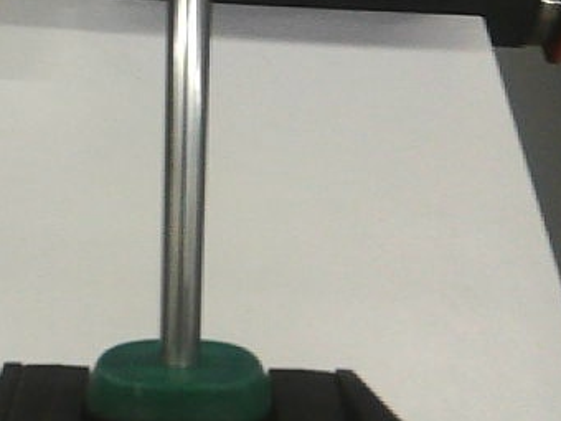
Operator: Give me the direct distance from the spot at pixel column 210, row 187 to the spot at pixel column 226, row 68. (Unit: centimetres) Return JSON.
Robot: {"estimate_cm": 16.3}
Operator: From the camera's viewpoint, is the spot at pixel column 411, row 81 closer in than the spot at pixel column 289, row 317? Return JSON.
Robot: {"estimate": false}
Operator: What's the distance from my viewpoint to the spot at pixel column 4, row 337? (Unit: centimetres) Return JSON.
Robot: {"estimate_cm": 53.4}
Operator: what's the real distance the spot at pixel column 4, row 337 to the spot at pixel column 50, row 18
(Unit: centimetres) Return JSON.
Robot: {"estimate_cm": 38.8}
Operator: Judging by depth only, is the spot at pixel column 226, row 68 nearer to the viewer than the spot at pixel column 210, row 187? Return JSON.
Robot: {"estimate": false}
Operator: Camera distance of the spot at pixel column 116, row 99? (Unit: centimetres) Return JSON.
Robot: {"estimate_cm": 72.1}
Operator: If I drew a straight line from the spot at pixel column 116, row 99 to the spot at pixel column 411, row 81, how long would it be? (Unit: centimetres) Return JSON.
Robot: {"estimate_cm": 27.2}
